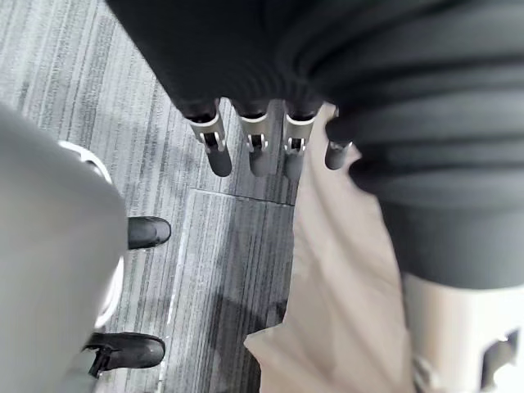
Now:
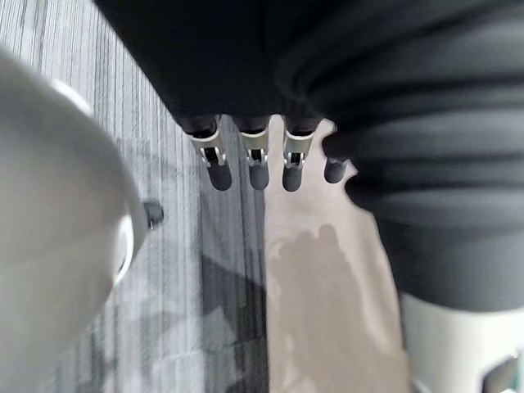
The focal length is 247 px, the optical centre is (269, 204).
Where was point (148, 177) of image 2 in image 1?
hidden
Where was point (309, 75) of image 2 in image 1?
on the gripper
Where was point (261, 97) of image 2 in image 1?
on the gripper
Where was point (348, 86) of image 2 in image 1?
on the gripper
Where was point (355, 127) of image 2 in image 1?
on the gripper
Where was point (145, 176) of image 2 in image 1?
hidden
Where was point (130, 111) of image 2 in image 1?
hidden
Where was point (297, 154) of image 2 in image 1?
on the gripper
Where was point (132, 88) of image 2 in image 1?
hidden
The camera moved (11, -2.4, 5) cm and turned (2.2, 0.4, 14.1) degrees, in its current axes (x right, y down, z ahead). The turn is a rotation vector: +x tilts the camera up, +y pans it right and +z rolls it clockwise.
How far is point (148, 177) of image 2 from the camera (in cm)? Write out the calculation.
In image 1: hidden, so can't triangulate
Estimated depth ≈ 59.8 cm
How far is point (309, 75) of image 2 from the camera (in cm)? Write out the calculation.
In image 1: it moves with the camera, so can't triangulate
Estimated depth ≈ 6.2 cm
